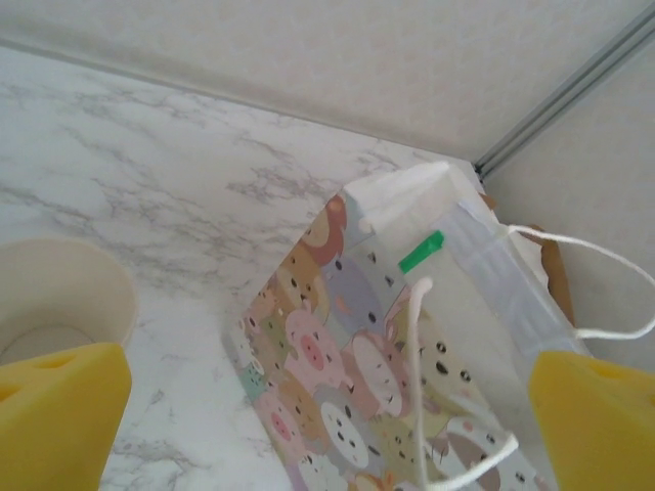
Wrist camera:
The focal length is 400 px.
Measured from the fingertips in the gripper frame, the printed paper bag at (x=338, y=378) lies 0.5 centimeters to the right, 14.1 centimeters down and 12.3 centimeters forward.
